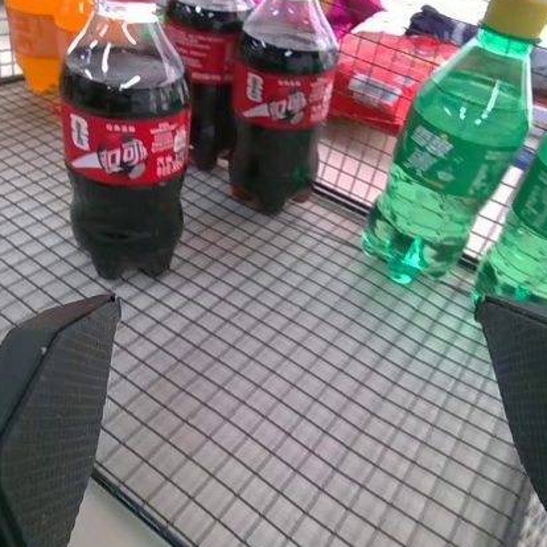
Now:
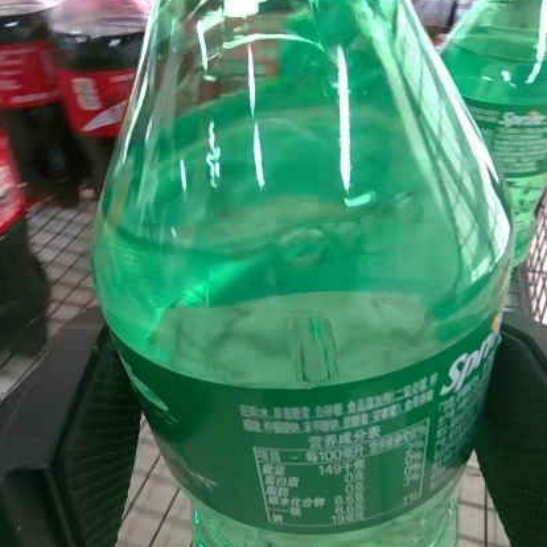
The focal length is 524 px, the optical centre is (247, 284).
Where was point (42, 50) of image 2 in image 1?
[228, 43]
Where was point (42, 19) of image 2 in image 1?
[235, 18]
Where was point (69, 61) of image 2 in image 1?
[250, 59]
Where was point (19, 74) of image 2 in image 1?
[203, 56]
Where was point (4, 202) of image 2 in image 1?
[178, 157]
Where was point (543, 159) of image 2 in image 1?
out of view
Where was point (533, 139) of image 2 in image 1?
out of view
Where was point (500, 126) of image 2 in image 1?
out of view
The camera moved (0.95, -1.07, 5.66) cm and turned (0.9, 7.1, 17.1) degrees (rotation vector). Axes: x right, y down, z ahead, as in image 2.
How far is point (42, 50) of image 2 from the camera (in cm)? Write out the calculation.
Match in image 1: (228, 43)
Lens distortion: small
Without the rotation = (228, 43) rotated by (-0.9, -7.1, -17.1) degrees = (93, 74)
Disparity in x = 93 − 42 = 51 px
Pixels from centre = 93 − 247 = -154 px
Depth = (focal length × move right − pixels from centre × move ahead) ÷ disparity = (524 × 0.95 − (-154) × 5.66) ÷ 51 = (497.8 − (-871.64)) ÷ 51 = 1369.44 ÷ 51 = 26.9 cm
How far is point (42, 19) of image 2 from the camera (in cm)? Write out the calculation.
Match in image 1: (235, 18)
Lens distortion: small
Without the rotation = (235, 18) rotated by (-0.9, -7.1, -17.1) degrees = (93, 48)
Disparity in x = 93 − 42 = 51 px
Pixels from centre = 93 − 247 = -154 px
Depth = (focal length × move right − pixels from centre × move ahead) ÷ disparity = (524 × 0.95 − (-154) × 5.66) ÷ 51 = (497.8 − (-871.64)) ÷ 51 = 1369.44 ÷ 51 = 26.9 cm
